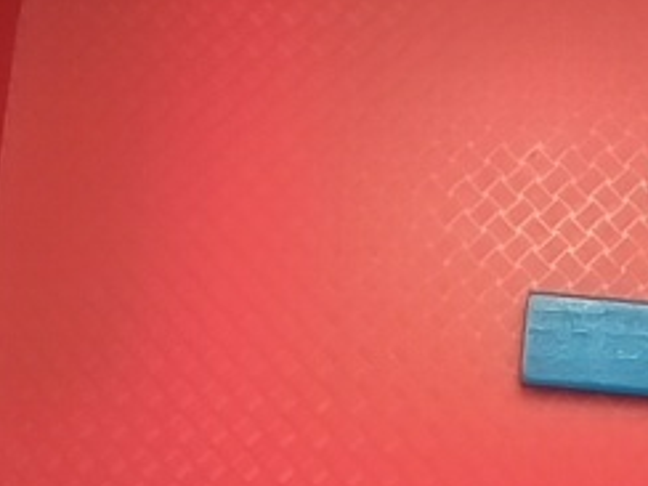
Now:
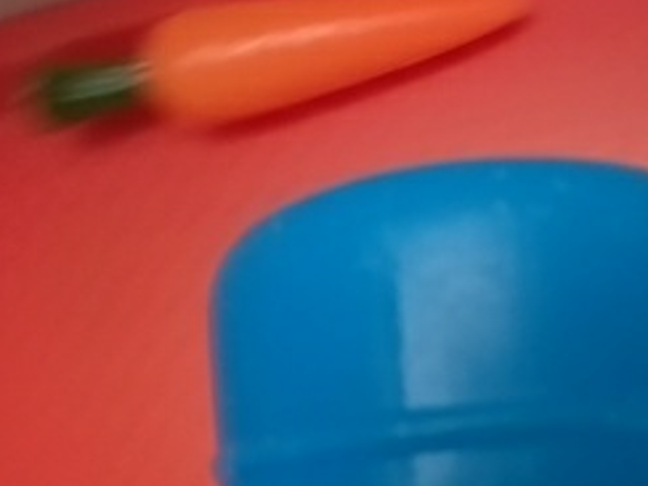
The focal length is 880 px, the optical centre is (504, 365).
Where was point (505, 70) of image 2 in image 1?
out of view
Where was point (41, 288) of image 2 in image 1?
out of view
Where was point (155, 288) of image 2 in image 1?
out of view
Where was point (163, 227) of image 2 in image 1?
out of view
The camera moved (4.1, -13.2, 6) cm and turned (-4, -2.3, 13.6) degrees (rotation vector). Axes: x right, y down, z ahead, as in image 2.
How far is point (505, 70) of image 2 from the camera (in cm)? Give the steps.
Same point in image 1: out of view, so can't triangulate
Depth: about 21.7 cm
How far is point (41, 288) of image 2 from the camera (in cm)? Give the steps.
Same point in image 1: out of view, so can't triangulate
Depth: about 22.5 cm
